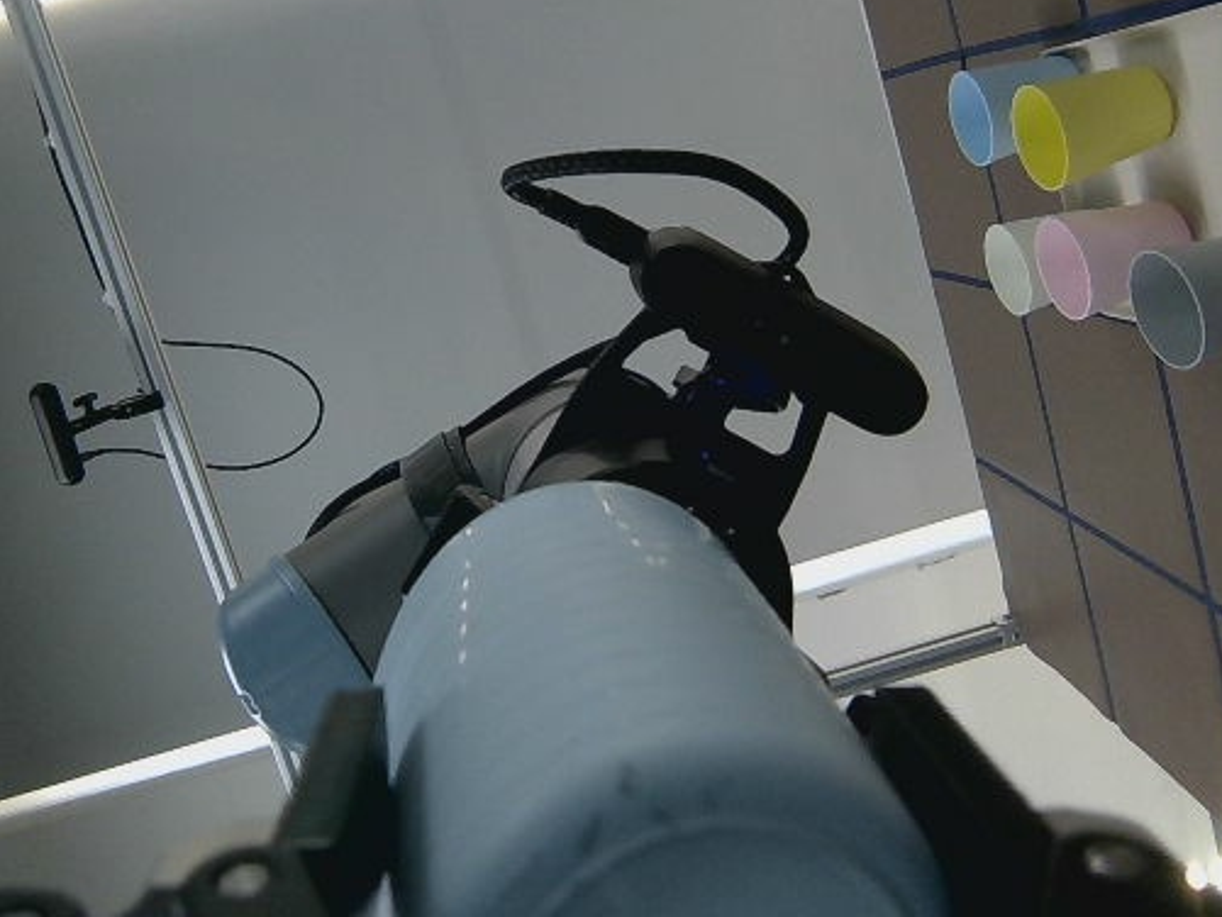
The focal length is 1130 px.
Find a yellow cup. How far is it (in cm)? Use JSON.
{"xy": [1076, 125], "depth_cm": 75.8}
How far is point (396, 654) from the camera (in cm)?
17.5
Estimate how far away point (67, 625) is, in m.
2.581
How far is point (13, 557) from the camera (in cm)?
255.8
